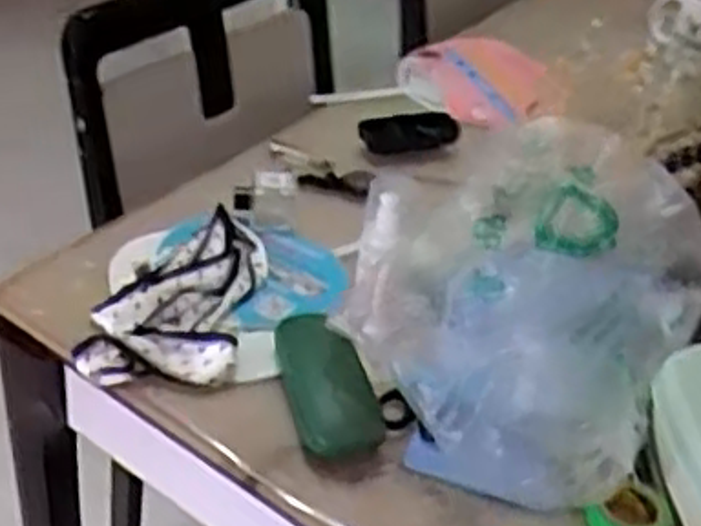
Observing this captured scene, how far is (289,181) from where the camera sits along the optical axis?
1.128 m

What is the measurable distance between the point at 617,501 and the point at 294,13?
68.3 cm

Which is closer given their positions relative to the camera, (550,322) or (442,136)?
(550,322)

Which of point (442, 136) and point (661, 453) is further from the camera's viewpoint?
point (442, 136)

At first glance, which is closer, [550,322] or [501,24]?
[550,322]

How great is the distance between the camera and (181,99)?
4.051 feet

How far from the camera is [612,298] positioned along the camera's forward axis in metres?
0.786

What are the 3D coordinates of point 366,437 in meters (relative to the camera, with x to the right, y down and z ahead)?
(0.011, 0.138, 0.858)

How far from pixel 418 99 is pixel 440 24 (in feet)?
1.352

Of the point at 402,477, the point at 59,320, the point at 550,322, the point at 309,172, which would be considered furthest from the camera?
the point at 309,172

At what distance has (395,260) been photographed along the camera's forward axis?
2.791ft

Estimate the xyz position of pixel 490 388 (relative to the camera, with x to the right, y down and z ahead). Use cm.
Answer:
(9.9, 9.0, 80.0)

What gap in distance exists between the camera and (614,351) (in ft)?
2.610

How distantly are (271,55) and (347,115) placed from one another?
4.60 inches

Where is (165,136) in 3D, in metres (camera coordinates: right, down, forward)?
(-0.218, -0.150, 1.258)

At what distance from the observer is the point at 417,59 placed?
56.64 inches

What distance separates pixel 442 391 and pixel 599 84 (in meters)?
0.650

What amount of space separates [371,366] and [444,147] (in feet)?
1.519

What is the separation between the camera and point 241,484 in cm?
86.4

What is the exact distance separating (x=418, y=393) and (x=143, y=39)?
0.535m

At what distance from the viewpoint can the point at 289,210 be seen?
1.124 m

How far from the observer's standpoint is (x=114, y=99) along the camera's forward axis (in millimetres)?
1181

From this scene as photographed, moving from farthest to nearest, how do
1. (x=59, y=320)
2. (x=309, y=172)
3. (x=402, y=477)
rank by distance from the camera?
(x=309, y=172) > (x=59, y=320) > (x=402, y=477)
